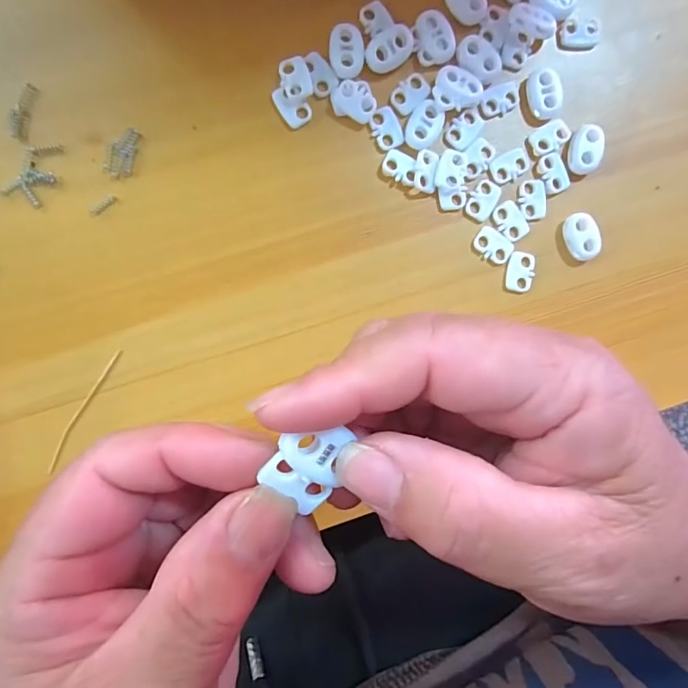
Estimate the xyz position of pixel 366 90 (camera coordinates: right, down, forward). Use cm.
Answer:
(1.0, -11.1, 20.2)

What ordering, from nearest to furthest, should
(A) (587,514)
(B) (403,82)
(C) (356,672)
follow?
(A) (587,514)
(C) (356,672)
(B) (403,82)

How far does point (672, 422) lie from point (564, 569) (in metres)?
0.917

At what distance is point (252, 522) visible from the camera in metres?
0.107

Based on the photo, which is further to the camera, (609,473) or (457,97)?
(457,97)

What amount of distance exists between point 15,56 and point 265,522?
0.721 feet

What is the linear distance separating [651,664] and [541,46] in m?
0.254

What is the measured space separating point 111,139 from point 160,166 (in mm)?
22

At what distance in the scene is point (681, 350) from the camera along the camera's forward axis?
0.764ft

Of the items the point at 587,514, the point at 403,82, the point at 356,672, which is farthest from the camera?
the point at 403,82

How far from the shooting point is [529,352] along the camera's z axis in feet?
0.320

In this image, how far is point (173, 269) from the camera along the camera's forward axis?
20.1cm

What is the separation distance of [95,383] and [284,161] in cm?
12.9

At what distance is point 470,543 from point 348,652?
13.6 cm

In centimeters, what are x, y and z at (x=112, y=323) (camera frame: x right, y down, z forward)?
(-10.1, -0.9, 20.1)

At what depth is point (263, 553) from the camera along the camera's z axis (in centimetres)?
10.9

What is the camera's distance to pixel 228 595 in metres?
0.102

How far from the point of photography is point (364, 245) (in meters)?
0.210

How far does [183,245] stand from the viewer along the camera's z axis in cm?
20.1

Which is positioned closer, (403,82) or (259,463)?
(259,463)

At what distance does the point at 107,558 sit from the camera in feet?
0.363

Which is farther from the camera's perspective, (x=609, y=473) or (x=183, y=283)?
(x=183, y=283)

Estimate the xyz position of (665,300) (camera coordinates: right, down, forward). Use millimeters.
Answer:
(160, -22, 229)
